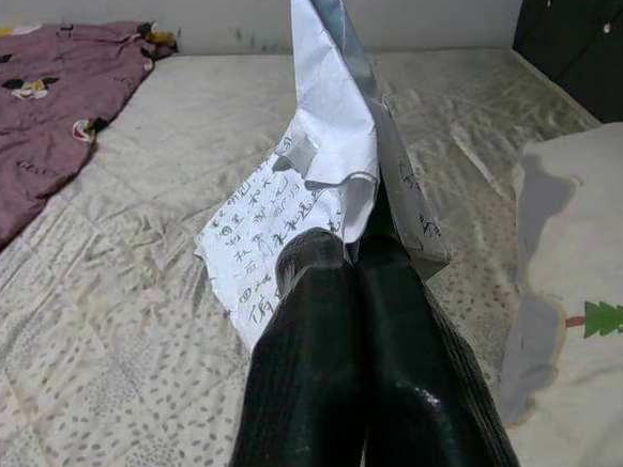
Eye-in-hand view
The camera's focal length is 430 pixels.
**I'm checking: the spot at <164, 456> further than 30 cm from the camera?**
yes

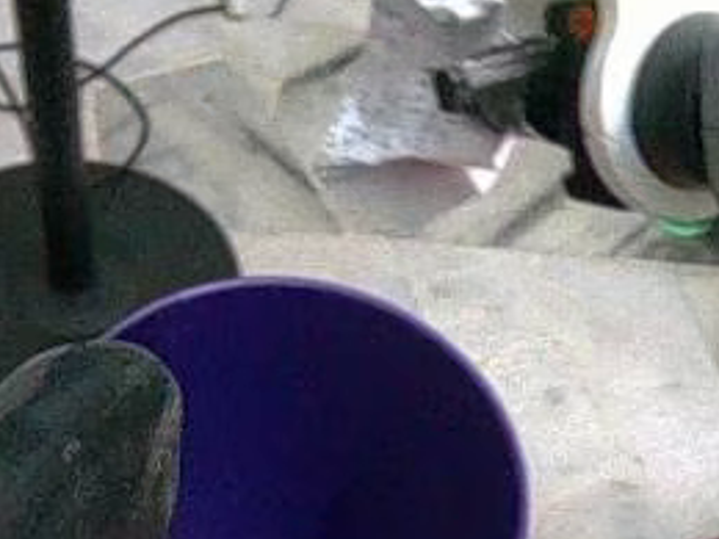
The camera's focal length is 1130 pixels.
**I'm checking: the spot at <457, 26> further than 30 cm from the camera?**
yes

